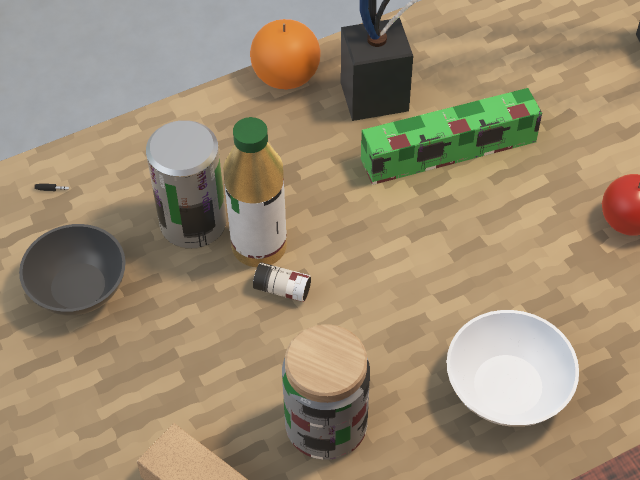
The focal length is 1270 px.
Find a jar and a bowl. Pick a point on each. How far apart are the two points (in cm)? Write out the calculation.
Jar: at (326, 391), depth: about 101.0 cm
Bowl: at (72, 269), depth: about 121.7 cm
Difference across the image: about 26.0 cm
Depth difference = 121.7 - 101.0 = 20.7 cm
Straight-line distance = sqrt(difference across the image^2 + depth difference^2) = sqrt(26.0^2 + 20.7^2) = 33.2 cm
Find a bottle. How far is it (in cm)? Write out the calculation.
Position in the image: (255, 195)
Edges: (226, 194), (283, 189)
Size in the image = sqrt((283 - 226)^2 + (194 - 189)^2) = 57 px
Actual size: about 5.1 cm
Distance from the camera = focal length * actual size / size in the image = 1270 * 5.1 / 57 = 113.6 cm
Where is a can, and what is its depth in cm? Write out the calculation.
Position in the image: (187, 183)
Edges: (153, 190), (221, 178)
Size in the image = sqrt((221 - 153)^2 + (190 - 178)^2) = 69 px
Actual size: about 6.4 cm
Distance from the camera = focal length * actual size / size in the image = 1270 * 6.4 / 69 = 117.8 cm
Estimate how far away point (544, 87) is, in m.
1.353
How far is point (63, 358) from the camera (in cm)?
116.5
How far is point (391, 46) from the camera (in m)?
1.269
